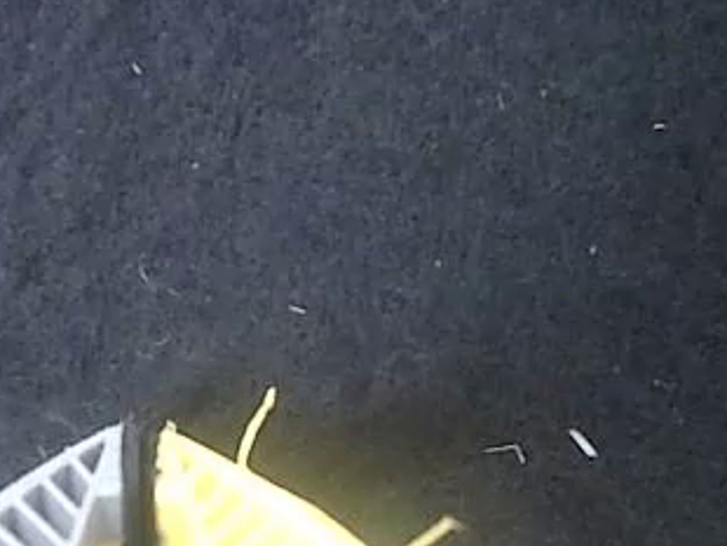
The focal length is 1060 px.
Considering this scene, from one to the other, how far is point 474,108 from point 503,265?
0.068 feet

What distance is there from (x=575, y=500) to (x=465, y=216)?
0.04 meters

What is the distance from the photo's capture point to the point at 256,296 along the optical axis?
5.22 inches

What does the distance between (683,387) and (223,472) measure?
0.205 feet

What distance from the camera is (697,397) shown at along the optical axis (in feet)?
0.47

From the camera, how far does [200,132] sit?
0.13 meters

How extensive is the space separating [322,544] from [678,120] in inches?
3.06

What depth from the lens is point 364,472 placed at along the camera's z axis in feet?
0.44

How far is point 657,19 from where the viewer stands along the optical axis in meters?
0.15

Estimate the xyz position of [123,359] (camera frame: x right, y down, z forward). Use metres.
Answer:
(-0.029, 0.011, 0.129)

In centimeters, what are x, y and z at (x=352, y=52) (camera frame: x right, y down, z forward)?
(-0.1, -2.8, 13.9)

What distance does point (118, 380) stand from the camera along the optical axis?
0.13 meters

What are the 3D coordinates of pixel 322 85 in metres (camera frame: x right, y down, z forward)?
(-0.005, -0.024, 0.138)

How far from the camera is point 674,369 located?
14.2 centimetres

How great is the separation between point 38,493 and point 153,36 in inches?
2.30

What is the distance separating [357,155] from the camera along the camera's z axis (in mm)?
138

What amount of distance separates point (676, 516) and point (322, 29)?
0.08m

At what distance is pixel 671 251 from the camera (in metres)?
0.14
